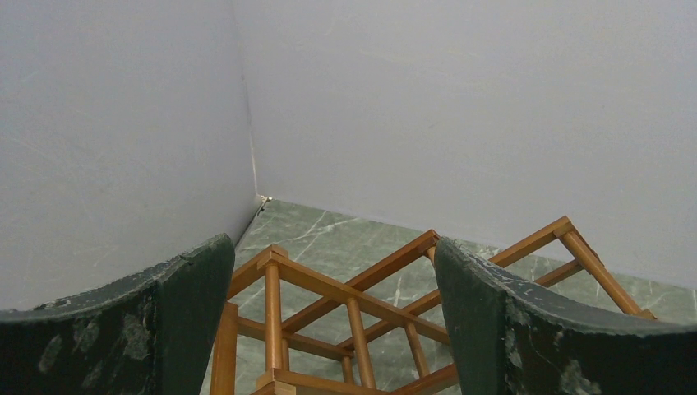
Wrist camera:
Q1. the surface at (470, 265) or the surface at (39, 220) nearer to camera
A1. the surface at (470, 265)

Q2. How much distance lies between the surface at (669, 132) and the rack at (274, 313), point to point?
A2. 55.6 cm

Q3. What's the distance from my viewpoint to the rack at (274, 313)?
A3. 28.5 cm

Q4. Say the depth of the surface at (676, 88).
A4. 44.0 cm

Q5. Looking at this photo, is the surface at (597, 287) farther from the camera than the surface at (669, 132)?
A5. yep

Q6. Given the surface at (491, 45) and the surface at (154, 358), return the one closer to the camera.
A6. the surface at (154, 358)

